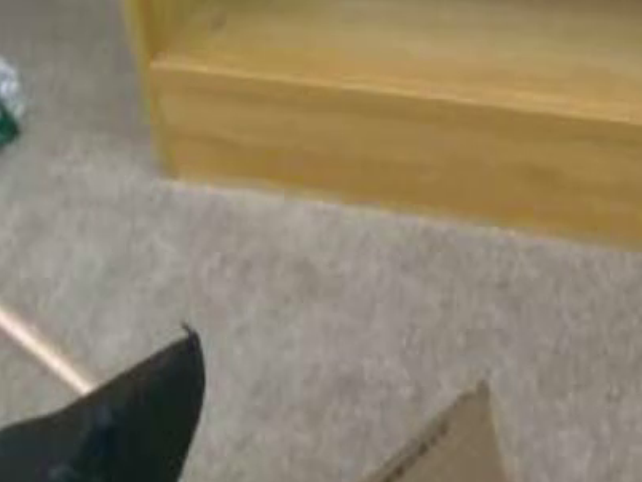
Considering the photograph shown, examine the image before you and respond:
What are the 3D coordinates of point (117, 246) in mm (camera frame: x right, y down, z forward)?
(-172, 6, 717)

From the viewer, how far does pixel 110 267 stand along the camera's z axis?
69.8 centimetres

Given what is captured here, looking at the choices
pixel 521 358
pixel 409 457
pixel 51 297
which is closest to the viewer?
pixel 409 457

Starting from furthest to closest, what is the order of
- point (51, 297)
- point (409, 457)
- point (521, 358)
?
point (51, 297) → point (521, 358) → point (409, 457)

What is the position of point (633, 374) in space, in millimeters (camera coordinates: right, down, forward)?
(226, 71, 527)

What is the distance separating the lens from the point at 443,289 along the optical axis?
617mm

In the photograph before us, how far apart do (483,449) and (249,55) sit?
36.4 cm

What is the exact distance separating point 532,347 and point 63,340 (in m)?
0.366

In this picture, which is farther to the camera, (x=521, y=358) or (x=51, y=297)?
(x=51, y=297)

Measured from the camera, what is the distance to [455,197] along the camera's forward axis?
0.655 metres

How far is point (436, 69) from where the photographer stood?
2.146 ft

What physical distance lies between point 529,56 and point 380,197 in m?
0.155

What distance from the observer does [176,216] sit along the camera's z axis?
2.405 feet

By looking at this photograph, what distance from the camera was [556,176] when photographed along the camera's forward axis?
0.610 meters

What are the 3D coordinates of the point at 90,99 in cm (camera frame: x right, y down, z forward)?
(-23.7, -10.9, 89.3)

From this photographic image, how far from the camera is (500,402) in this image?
530 millimetres

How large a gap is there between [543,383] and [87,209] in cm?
44.1

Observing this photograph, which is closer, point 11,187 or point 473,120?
point 473,120

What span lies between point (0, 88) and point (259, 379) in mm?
443

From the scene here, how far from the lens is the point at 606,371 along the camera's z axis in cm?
53.4

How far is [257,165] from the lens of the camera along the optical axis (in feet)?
2.372

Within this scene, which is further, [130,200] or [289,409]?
[130,200]

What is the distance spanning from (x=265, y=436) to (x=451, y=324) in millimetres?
154
